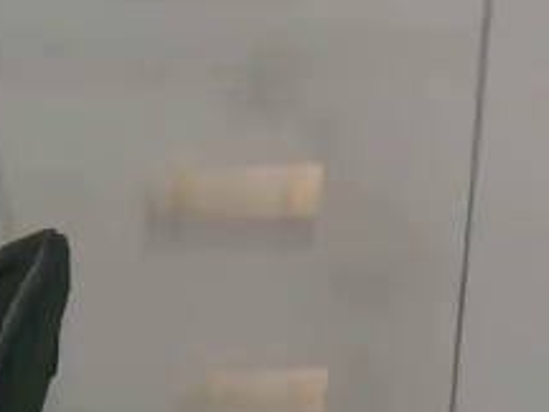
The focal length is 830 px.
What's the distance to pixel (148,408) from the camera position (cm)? Looking through the camera, pixel (148,408) is about 89.0 cm away.
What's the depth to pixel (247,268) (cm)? From the look of it, pixel (247,268) is 78.9 cm from the camera.
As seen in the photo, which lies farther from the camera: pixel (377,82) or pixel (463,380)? As for pixel (377,82) and pixel (463,380), the farther away is pixel (463,380).
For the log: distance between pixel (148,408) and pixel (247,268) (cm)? distance from pixel (148,408) to pixel (247,268) is roughly 22.0 cm
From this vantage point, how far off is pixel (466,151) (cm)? The z-distance from the camera to pixel (466,151) is 72.4 cm.
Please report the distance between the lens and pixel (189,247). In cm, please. Pixel (189,247) is at a depth of 77.5 cm.
